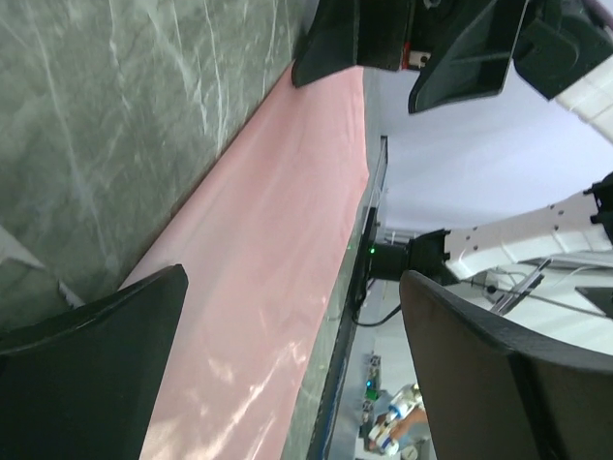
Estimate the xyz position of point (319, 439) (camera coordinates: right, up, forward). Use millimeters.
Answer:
(15, -255, 458)

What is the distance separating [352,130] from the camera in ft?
1.546

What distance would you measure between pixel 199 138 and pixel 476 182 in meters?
0.787

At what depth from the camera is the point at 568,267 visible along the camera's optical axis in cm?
88.0

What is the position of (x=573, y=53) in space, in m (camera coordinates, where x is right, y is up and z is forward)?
(0.205, 0.135, 0.289)

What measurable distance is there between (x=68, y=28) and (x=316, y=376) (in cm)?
39.4

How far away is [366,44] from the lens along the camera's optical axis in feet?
0.960

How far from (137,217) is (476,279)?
3.495ft

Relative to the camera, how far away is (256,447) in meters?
0.264

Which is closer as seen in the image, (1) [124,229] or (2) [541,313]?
(1) [124,229]

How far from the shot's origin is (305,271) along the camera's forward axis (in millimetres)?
334

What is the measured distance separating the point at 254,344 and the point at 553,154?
74.4 cm

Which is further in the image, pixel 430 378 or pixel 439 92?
pixel 439 92

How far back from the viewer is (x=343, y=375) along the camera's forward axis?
0.553m

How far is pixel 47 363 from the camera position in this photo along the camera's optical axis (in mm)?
71

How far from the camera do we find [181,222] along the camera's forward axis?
0.518 ft

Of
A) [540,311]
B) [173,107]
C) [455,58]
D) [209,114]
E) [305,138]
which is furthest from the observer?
[540,311]

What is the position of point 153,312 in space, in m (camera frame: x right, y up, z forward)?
(-0.049, -0.026, 0.120)

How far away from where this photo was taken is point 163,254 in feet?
0.486

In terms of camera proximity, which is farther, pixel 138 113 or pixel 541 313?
pixel 541 313

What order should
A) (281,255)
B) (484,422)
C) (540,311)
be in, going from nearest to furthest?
1. (484,422)
2. (281,255)
3. (540,311)

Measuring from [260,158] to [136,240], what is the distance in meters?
0.107

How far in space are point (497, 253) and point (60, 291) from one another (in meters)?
0.538
